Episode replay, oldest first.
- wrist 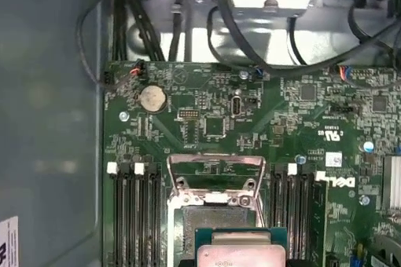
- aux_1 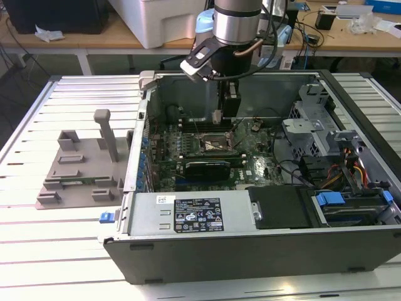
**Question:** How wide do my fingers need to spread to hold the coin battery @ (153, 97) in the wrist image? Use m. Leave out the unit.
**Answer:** 0.022

